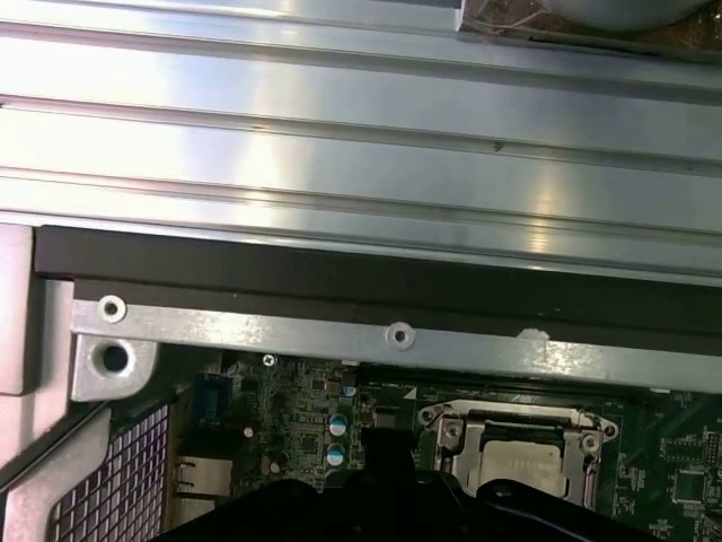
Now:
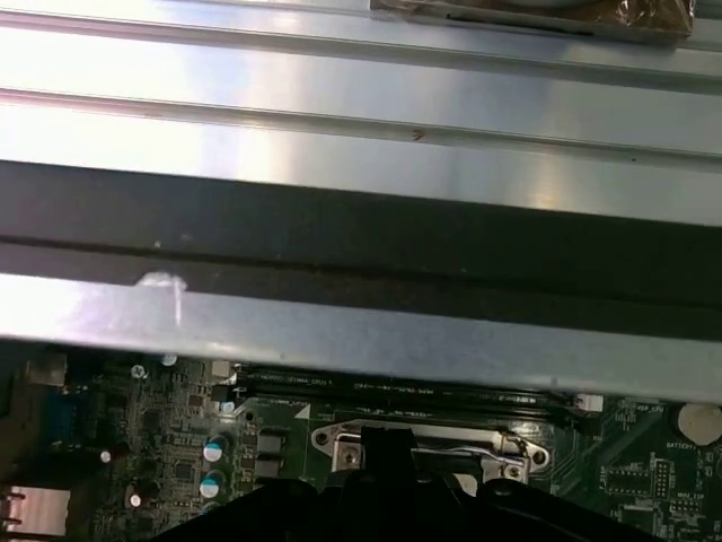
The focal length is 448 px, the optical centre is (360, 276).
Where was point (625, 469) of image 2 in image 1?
[682, 440]
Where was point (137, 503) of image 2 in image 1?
[276, 470]
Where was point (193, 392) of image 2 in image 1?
[315, 377]
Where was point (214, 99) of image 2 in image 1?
[317, 115]
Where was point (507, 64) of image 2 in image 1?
[580, 83]
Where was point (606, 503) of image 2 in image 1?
[664, 468]
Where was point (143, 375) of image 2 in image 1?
[273, 363]
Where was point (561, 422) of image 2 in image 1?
[630, 402]
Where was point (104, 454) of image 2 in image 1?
[246, 430]
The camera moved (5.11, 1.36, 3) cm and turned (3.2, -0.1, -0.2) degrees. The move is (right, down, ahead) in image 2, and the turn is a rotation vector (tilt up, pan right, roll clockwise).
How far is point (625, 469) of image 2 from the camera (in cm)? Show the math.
In image 1: (682, 440)
Lens distortion: small
With the camera's turn undone = (682, 440) rotated by (-3.2, 0.1, 0.2) degrees = (690, 470)
Parallax in x = 690 - 625 = 65 px
Pixels from centre = 690 - 360 = 330 px
Depth = (focal length * move right - pixels from centre * move ahead) / parallax = (448 * 5.11 - 330 * 3) / 65 = (2289.28 - 990) / 65 = 1299.28 / 65 = 20.0 cm
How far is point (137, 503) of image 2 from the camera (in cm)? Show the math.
In image 1: (276, 470)
Lens distortion: small
With the camera's turn undone = (276, 470) rotated by (-3.2, 0.1, 0.2) degrees = (274, 500)
Parallax in x = 274 - 137 = 137 px
Pixels from centre = 274 - 360 = -86 px
Depth = (focal length * move right - pixels from centre * move ahead) / parallax = (448 * 5.11 - (-86) * 3) / 137 = (2289.28 - (-258)) / 137 = 2547.28 / 137 = 18.6 cm
